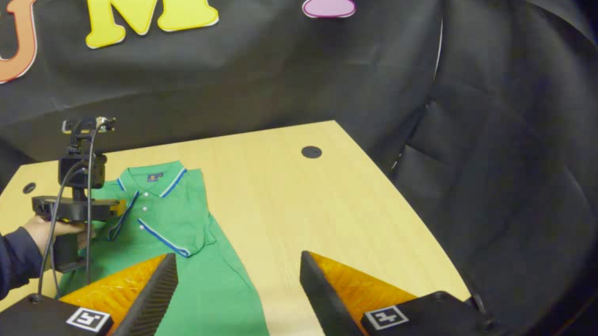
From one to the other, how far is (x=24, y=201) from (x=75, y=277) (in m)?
0.399

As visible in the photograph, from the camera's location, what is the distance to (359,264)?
0.416 meters

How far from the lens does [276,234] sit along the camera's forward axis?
46.3 centimetres

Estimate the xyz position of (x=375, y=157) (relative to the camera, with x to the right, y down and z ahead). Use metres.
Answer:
(0.315, -0.042, 1.007)

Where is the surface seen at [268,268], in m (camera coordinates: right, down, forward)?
(-0.042, 0.193, 0.401)

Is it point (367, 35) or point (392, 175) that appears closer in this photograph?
point (367, 35)

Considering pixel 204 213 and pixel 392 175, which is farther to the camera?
pixel 392 175

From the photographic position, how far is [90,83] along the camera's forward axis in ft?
1.522

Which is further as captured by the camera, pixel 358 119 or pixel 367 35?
pixel 358 119

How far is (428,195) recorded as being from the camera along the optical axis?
3.094 feet

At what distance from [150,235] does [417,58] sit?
3.114ft

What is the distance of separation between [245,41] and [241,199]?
438 millimetres

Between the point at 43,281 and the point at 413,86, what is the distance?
1193 mm

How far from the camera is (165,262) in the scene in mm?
126

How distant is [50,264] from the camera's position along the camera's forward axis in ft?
0.639

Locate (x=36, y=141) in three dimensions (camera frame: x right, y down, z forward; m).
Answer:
(-0.796, -0.074, 0.470)

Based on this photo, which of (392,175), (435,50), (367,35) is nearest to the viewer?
(367,35)

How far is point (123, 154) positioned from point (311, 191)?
0.554m

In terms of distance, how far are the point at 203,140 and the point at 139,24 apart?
42.2cm

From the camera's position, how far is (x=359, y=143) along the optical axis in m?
0.927

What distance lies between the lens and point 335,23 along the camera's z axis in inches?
23.38

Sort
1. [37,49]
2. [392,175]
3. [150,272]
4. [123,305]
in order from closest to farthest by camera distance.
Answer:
1. [123,305]
2. [150,272]
3. [37,49]
4. [392,175]

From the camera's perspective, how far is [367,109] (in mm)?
829
